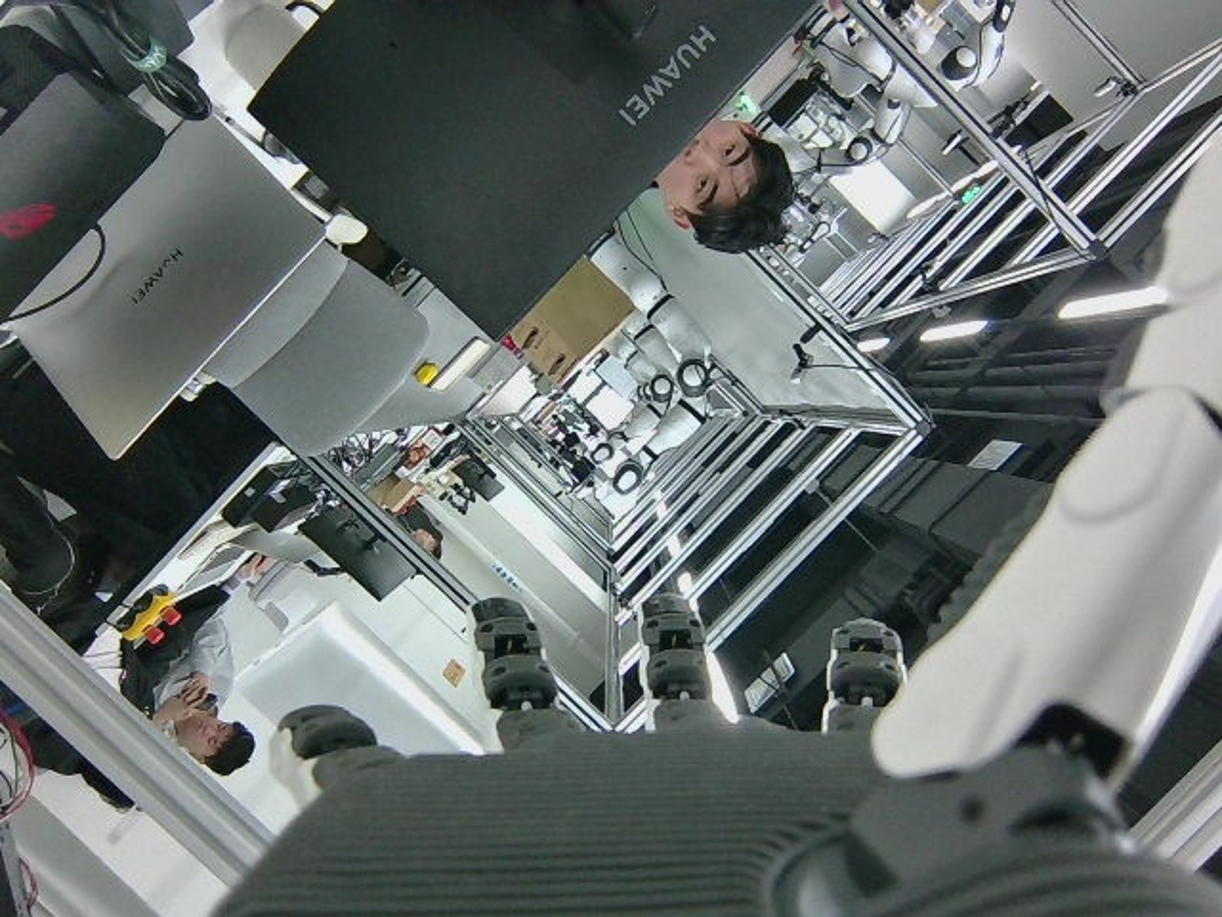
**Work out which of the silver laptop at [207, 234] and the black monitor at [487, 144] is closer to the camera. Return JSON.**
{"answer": "black monitor"}

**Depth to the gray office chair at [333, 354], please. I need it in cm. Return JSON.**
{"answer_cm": 200.0}

